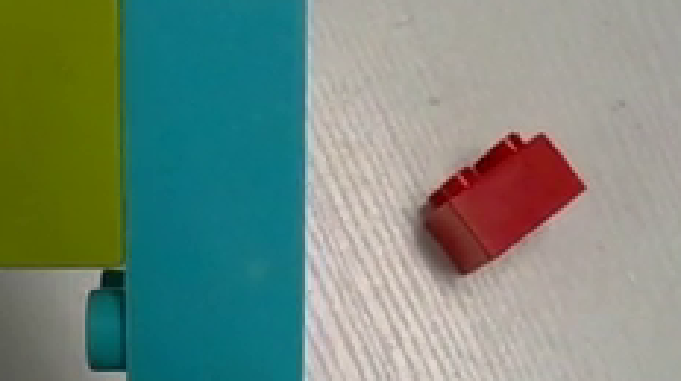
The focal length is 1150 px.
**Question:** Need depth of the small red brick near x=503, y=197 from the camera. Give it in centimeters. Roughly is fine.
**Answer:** 29cm

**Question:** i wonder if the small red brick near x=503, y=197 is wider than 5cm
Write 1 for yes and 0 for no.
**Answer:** 0

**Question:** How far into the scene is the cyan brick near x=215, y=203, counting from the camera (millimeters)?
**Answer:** 120mm

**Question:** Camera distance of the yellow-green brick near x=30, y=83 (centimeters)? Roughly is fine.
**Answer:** 12cm

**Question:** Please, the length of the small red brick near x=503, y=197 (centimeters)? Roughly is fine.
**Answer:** 4cm

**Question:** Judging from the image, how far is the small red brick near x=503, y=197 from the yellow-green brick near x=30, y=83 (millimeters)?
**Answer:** 197mm

